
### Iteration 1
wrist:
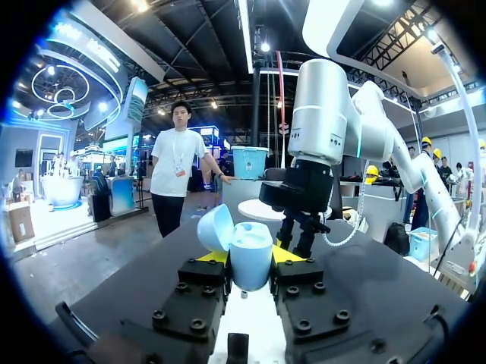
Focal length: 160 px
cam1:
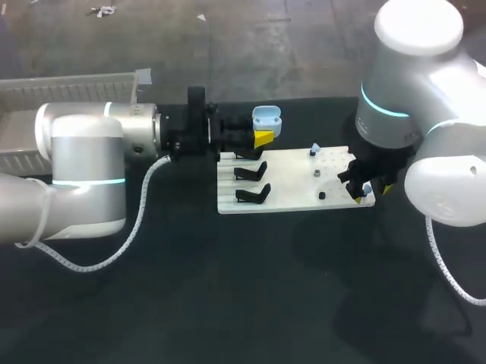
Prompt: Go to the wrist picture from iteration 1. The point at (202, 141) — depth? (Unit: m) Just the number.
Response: 1.435


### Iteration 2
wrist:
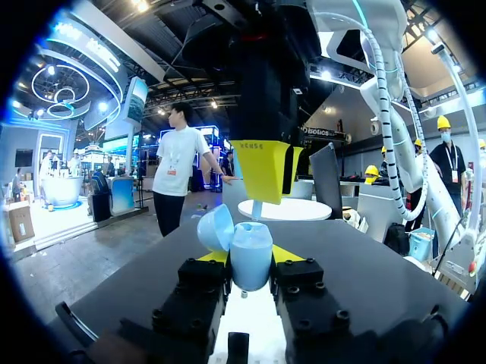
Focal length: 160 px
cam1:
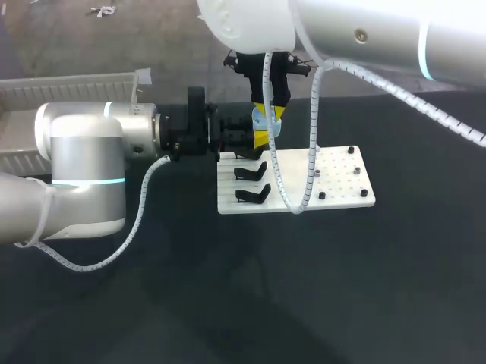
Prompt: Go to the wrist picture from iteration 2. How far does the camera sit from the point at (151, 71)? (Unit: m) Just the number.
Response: 2.468


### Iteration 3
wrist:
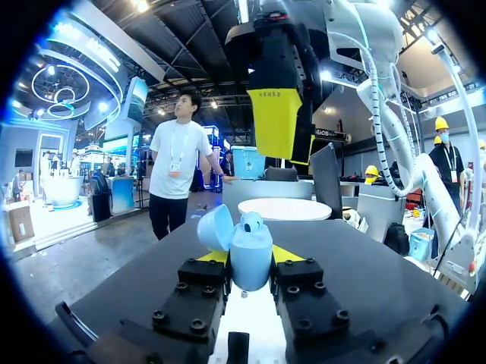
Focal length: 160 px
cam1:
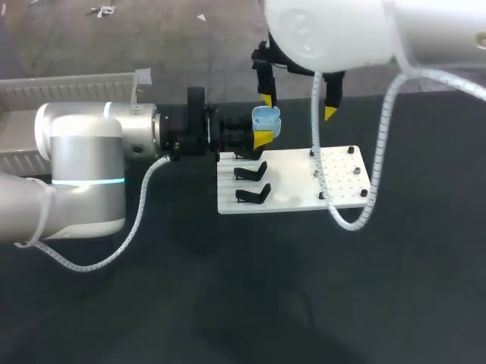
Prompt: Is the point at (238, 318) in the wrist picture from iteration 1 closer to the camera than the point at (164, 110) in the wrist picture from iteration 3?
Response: yes

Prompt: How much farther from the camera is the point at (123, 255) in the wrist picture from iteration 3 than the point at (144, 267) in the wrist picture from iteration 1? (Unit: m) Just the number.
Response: 0.961

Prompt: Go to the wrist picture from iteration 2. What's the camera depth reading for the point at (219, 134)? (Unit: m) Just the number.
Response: 6.028

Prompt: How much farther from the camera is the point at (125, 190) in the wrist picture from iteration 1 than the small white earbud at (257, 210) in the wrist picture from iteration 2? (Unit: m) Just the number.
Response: 2.299

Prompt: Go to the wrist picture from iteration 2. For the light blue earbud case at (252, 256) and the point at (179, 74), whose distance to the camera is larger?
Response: point at (179, 74)

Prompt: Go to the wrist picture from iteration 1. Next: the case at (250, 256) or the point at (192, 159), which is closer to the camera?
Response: case at (250, 256)

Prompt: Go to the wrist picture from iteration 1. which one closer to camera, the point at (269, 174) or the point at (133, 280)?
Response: point at (133, 280)

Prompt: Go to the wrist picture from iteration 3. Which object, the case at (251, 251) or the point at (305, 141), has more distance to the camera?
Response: point at (305, 141)

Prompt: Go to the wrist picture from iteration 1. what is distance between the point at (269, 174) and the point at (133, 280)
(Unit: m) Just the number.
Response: 1.290

